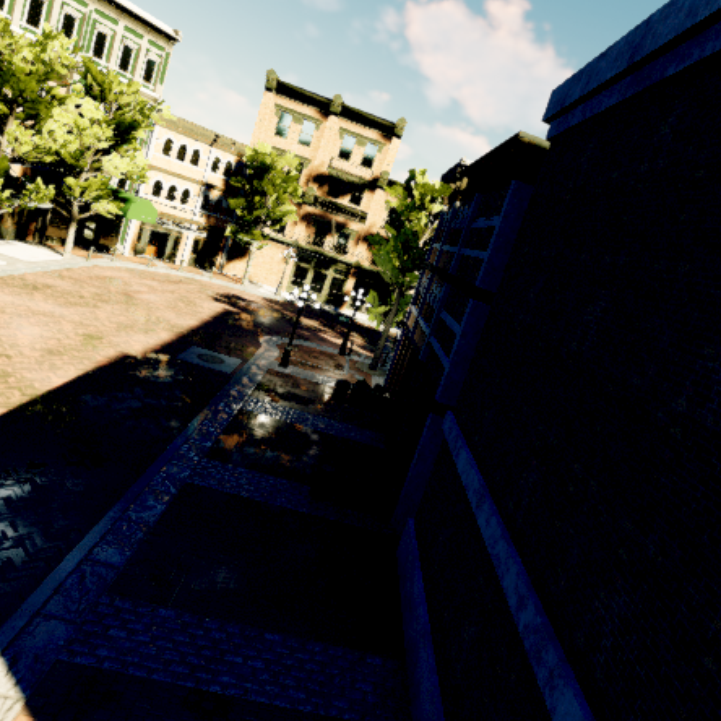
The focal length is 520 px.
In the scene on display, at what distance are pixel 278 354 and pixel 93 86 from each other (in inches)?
681

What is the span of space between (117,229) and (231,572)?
31.0 meters

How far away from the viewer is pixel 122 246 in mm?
35795

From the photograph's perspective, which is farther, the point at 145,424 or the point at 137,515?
the point at 145,424

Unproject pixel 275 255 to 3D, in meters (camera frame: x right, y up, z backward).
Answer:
(-6.51, 8.43, -41.41)

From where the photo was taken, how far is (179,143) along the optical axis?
3538 centimetres

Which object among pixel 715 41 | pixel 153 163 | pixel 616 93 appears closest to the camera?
pixel 715 41

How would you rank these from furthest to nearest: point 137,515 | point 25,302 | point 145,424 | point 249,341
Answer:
point 249,341 → point 25,302 → point 145,424 → point 137,515

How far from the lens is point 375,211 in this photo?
40.3 metres

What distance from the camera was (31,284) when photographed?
77.8 feet

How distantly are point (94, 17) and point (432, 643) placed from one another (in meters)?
34.5

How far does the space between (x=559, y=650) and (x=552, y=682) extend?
275mm

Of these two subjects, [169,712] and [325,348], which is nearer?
[169,712]

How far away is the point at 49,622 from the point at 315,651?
12.7 ft

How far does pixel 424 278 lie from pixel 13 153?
17007 millimetres

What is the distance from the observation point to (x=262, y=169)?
117 ft

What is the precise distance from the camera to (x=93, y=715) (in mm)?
7045

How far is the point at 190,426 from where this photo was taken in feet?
49.4

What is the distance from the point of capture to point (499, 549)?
21.9 feet

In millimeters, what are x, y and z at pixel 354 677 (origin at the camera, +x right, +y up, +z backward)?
(-29, -4926, -8523)

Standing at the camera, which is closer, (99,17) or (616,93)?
(616,93)

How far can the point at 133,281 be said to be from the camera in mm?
30183

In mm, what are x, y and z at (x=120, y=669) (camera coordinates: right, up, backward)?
(-3168, -4132, -7669)
